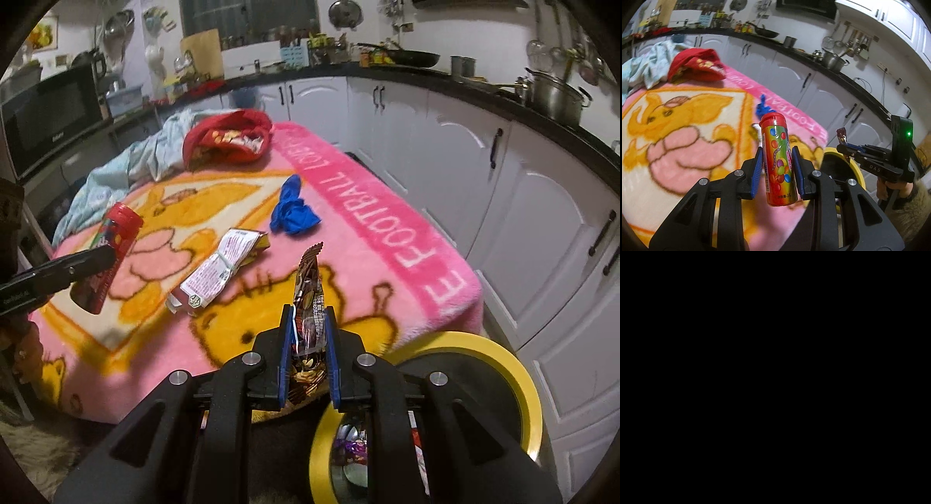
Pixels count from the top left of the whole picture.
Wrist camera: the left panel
### i need the depth for the light blue cloth at (x=117, y=175)
I need it in cm.
45.9

### i need the depth for the red snack bag at (x=229, y=140)
I need it in cm.
42.1

### i need the depth for the brown snack wrapper at (x=308, y=279)
I need it in cm.
12.0

### i need the depth for the flattened white packet at (x=222, y=272)
I need it in cm.
24.3

### i need the depth for the blanket at (x=387, y=232)
I need it in cm.
28.9

### 2 cm of clearance, enough for the flattened white packet at (x=222, y=272)? Return a boolean.
False

